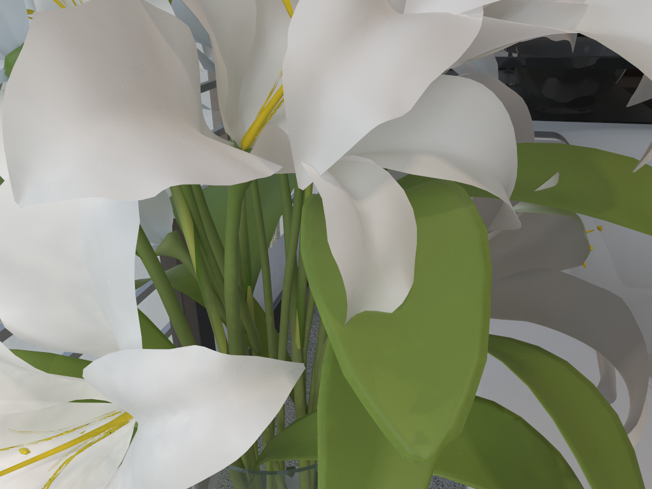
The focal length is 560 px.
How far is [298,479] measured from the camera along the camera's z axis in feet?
1.11

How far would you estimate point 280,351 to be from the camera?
371 mm

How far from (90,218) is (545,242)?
0.73 feet

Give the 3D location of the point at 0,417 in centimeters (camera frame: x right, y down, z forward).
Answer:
(-13, 7, 23)

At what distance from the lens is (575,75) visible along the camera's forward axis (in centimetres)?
323

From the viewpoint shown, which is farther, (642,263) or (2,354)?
(642,263)

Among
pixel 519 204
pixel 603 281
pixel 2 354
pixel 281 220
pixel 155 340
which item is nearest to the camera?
pixel 2 354

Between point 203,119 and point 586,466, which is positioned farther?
point 586,466

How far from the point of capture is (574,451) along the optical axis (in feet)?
0.74

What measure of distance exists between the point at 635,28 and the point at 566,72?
3.45 meters

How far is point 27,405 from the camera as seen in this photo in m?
0.24

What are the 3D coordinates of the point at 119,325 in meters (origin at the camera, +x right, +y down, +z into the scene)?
(-0.07, 0.03, 0.20)

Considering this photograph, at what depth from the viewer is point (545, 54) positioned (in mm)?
3227

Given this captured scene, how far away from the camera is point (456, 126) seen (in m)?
0.20

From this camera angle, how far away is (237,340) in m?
0.30

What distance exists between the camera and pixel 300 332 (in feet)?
1.24

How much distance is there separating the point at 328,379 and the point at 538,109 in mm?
3482

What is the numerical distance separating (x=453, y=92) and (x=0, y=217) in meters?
0.17

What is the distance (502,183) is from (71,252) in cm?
16

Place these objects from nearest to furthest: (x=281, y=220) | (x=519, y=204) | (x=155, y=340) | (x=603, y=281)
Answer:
(x=519, y=204), (x=155, y=340), (x=603, y=281), (x=281, y=220)

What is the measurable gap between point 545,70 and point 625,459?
11.1 feet

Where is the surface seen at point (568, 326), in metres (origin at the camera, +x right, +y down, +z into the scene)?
(0.13, 0.05, 0.31)

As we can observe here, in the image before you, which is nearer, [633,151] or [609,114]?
[633,151]
